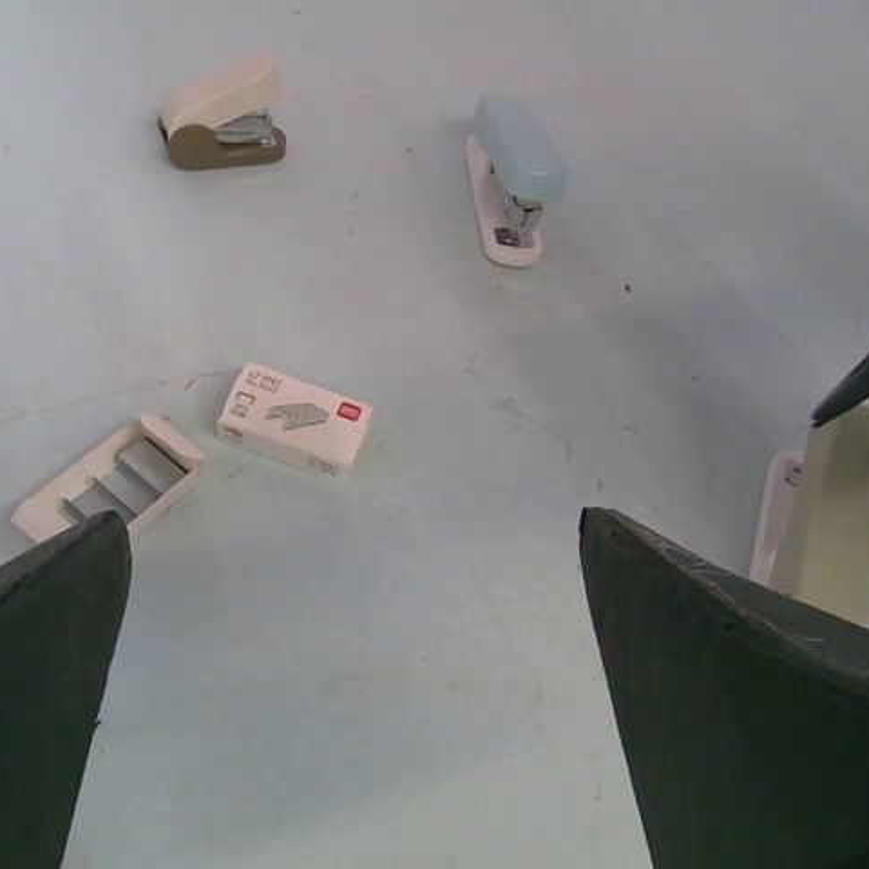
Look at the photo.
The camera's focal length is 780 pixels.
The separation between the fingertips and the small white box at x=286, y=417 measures 6 in.
